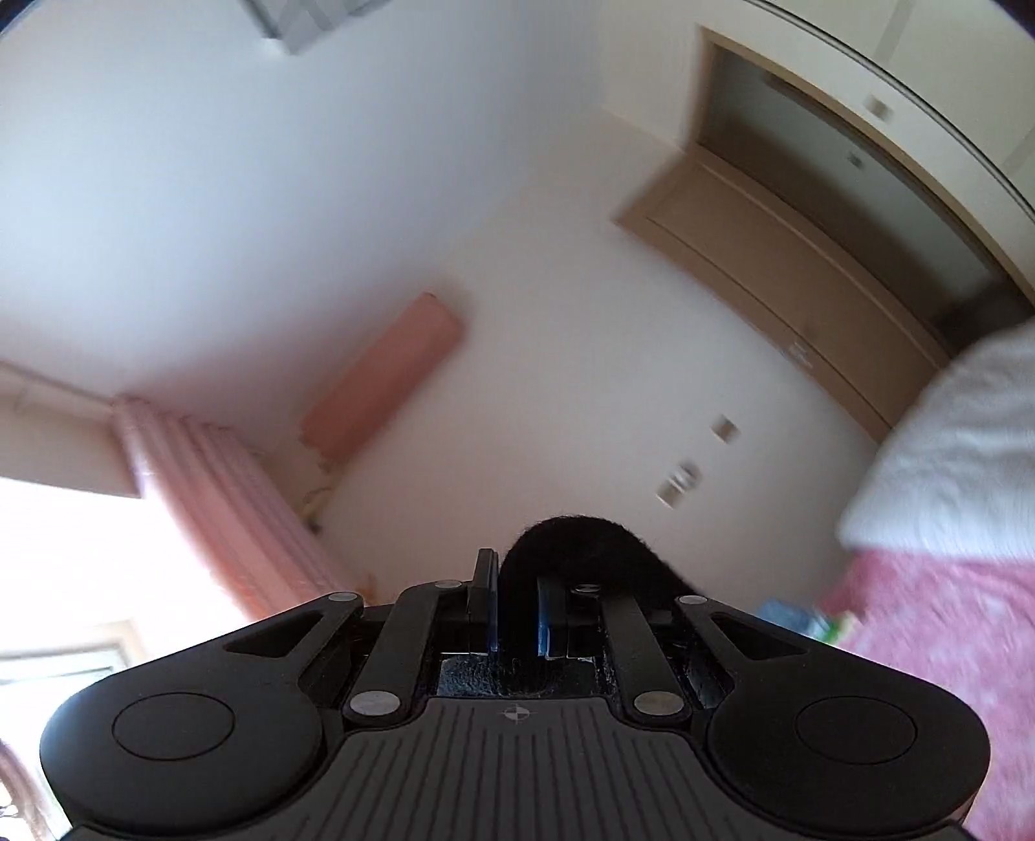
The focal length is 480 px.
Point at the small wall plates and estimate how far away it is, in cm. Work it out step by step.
Pixel: (680, 482)
Edge pixels: (663, 503), (695, 464)
Span in pixels = sqrt((695 - 663)**2 + (503 - 464)**2) = 50 px
Real span ~ 22.0 cm
Depth = focal length * real span / span in pixels = 480 * 22.0 / 50 = 211.2 cm
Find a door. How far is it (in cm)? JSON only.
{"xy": [783, 285], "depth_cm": 195.2}
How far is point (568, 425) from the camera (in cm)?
214.8
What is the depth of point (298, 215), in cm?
155.4
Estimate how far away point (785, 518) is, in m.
1.921
